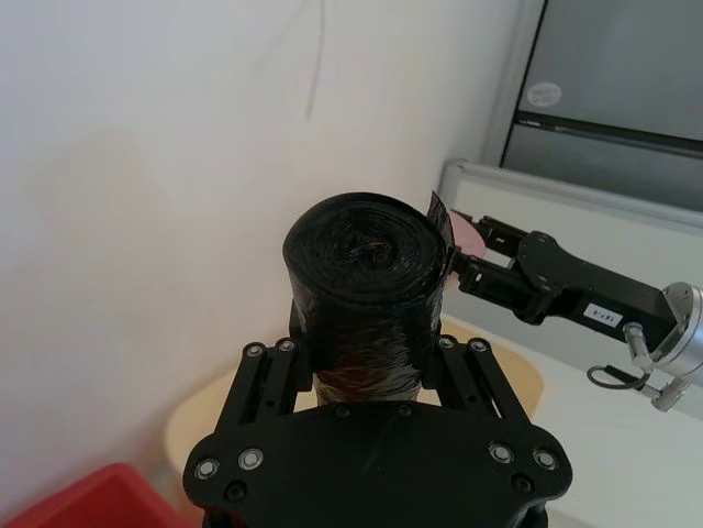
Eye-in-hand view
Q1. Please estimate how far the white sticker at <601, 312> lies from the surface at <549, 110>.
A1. 77.8cm

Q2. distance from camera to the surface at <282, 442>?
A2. 11.8cm

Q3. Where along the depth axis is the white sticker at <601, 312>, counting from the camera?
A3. 25.3cm

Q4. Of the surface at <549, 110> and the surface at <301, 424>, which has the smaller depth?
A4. the surface at <301, 424>

